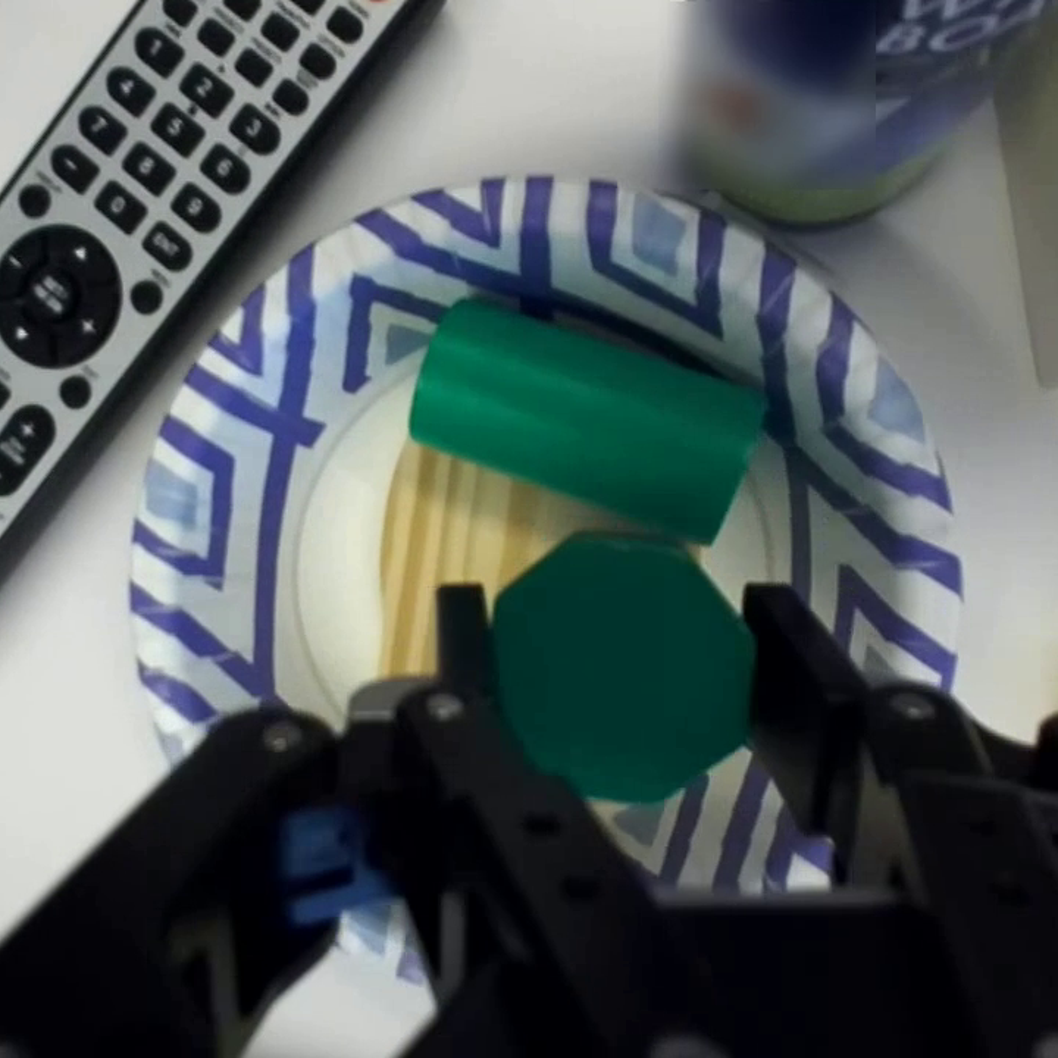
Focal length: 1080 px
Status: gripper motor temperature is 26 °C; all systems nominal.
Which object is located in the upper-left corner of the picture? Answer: The object in the upper-left corner is a remote control.
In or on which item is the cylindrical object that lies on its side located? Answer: In the patterned plate or bowl
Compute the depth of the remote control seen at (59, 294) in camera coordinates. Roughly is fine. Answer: 23 centimeters
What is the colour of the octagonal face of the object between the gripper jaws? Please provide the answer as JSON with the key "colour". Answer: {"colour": "dark green"}
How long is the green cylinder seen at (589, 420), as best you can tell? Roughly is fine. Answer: 6 centimeters
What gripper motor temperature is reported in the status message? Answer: 26 °C
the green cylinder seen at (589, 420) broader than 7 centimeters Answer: No
